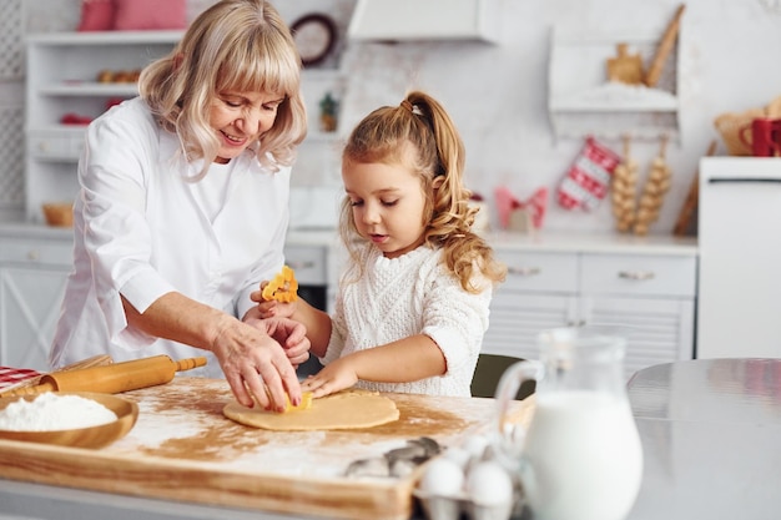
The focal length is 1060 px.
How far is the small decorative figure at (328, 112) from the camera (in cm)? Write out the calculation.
Endpoints: (328, 91), (328, 132)
Actual size ≈ 18.9 cm
Size in the image = 132 - 91 = 41 px
Distance = focal length × actual size / size in the image = 1060 × 18.9 / 41 = 488.6 cm
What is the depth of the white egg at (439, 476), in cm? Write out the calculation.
Endpoints: (420, 480), (464, 480)
Actual size ≈ 4.7 cm
Size in the image = 464 - 420 = 44 px
Distance = focal length × actual size / size in the image = 1060 × 4.7 / 44 = 113.2 cm
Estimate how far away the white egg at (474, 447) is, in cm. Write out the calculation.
Endpoints: (483, 436), (471, 456)
Actual size ≈ 2.6 cm
Size in the image = √((483 - 471)² + (456 - 436)²) = 23 px
Distance = focal length × actual size / size in the image = 1060 × 2.6 / 23 = 119.8 cm
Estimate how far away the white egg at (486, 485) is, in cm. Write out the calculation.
Endpoints: (466, 484), (513, 484)
Actual size ≈ 4.8 cm
Size in the image = 513 - 466 = 47 px
Distance = focal length × actual size / size in the image = 1060 × 4.8 / 47 = 108.3 cm
